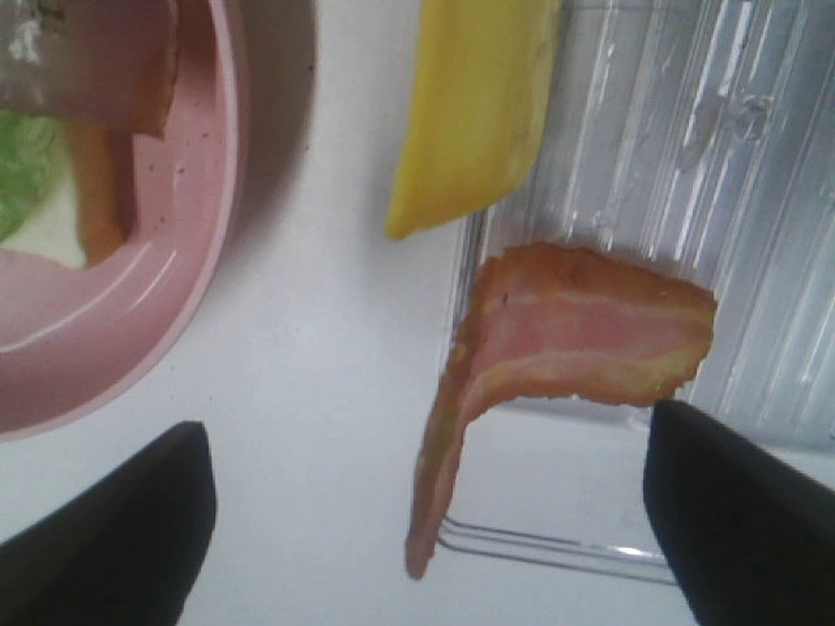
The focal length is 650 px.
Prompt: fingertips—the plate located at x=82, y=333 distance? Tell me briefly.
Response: roughly 12.9cm

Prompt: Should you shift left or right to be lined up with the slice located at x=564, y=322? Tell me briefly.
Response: My answer: right.

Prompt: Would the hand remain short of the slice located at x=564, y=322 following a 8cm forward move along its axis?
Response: No

